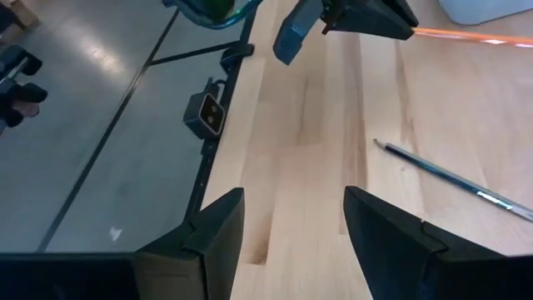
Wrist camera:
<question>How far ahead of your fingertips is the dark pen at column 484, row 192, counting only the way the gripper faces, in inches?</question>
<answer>3.8 inches</answer>
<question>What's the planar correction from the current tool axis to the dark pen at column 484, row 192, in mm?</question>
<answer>right 167 millimetres, then down 52 millimetres</answer>
